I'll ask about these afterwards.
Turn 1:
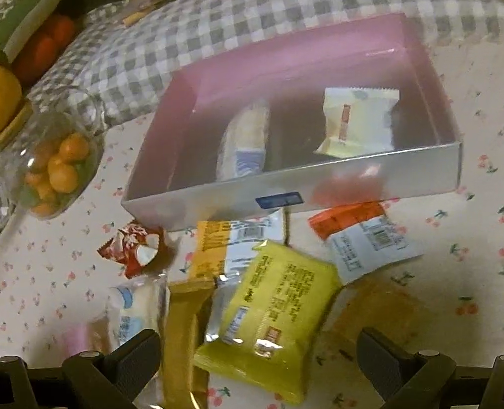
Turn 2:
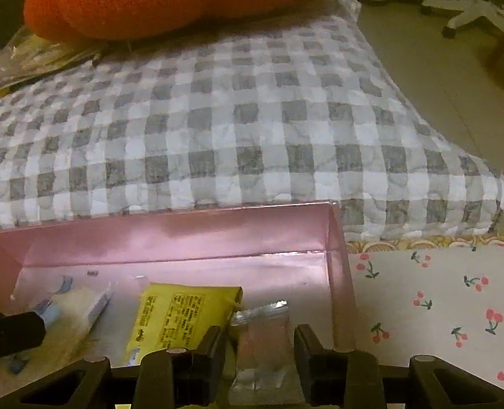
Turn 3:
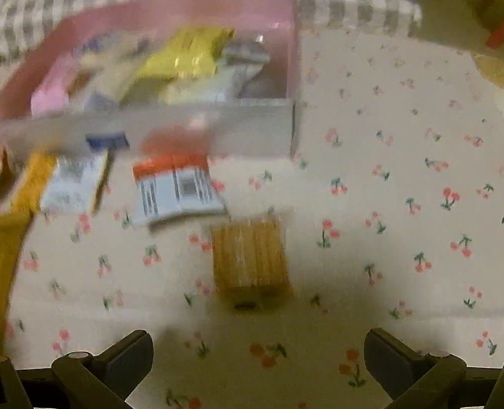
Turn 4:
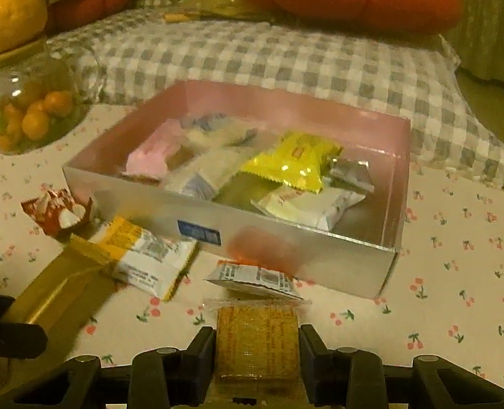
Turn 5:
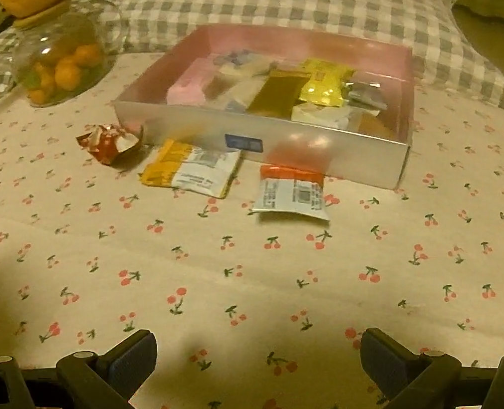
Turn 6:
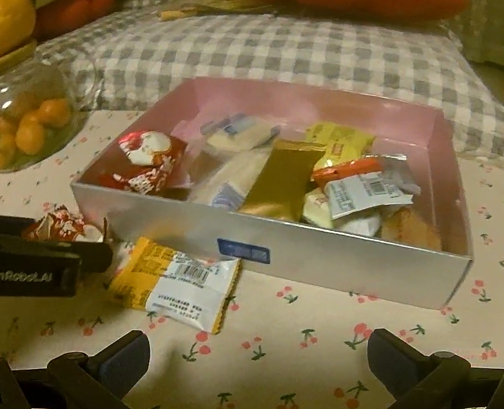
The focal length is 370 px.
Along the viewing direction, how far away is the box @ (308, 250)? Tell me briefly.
19.9 centimeters, roughly.
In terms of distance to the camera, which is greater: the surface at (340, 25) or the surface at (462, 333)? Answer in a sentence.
I'd go with the surface at (340, 25).
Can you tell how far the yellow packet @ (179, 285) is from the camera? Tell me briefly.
Approximately 20.4 centimeters.
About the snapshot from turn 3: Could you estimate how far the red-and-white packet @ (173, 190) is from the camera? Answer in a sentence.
It's about 21.2 centimeters away.
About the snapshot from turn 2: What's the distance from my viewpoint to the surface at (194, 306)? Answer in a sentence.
The surface at (194, 306) sits about 19.4 centimeters away.
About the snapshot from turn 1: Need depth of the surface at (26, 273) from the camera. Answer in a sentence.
It's roughly 38.6 centimeters from the lens.
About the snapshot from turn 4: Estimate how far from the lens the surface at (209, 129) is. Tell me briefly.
About 32.7 centimeters from the camera.
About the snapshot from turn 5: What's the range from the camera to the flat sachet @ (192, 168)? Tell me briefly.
29.0 centimeters or so.
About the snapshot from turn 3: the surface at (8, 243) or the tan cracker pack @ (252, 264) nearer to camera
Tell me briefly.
Going with the tan cracker pack @ (252, 264).
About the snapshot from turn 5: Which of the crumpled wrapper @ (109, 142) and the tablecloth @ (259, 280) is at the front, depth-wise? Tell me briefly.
Closer: the tablecloth
